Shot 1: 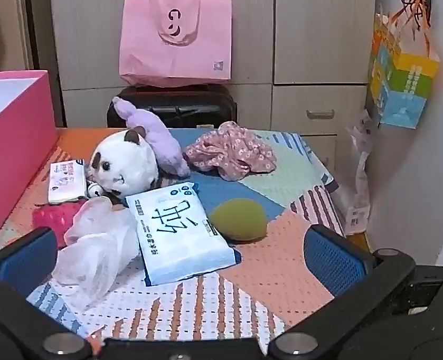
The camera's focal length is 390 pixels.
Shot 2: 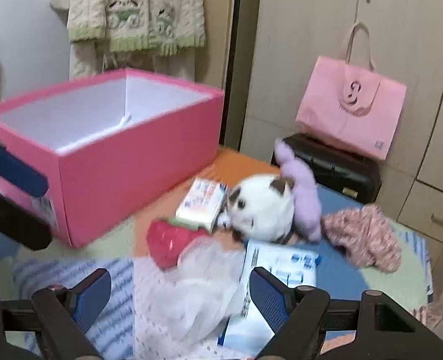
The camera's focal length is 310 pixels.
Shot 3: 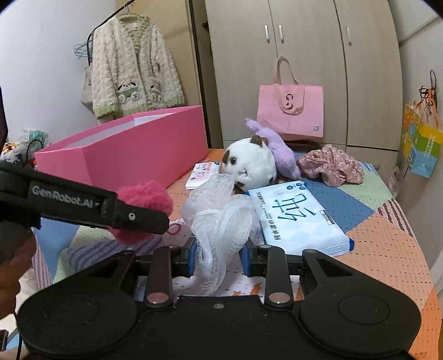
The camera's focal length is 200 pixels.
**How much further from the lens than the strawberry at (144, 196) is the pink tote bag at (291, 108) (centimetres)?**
69.7 cm

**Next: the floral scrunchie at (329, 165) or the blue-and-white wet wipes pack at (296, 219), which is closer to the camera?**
the blue-and-white wet wipes pack

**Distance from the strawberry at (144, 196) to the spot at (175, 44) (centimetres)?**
134.7 cm

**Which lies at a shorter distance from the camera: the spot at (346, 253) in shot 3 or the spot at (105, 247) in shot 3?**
the spot at (346, 253) in shot 3

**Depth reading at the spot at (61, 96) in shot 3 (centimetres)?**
104.5 cm

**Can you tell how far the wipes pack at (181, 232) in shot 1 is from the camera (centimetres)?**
35.8 cm

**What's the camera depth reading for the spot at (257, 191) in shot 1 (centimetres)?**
45.1 cm

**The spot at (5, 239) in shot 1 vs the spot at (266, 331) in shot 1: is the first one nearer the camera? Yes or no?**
no

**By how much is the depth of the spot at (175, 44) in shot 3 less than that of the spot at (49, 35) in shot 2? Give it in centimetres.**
23.6 cm

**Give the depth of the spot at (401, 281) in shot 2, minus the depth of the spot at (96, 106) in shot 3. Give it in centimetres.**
-50.8 cm

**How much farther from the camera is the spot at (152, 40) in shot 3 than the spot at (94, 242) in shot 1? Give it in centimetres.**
63.3 cm

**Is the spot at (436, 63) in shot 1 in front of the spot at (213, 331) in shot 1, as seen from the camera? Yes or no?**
no

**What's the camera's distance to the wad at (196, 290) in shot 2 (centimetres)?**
22.6 cm

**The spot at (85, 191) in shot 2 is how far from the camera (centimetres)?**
26.8 cm

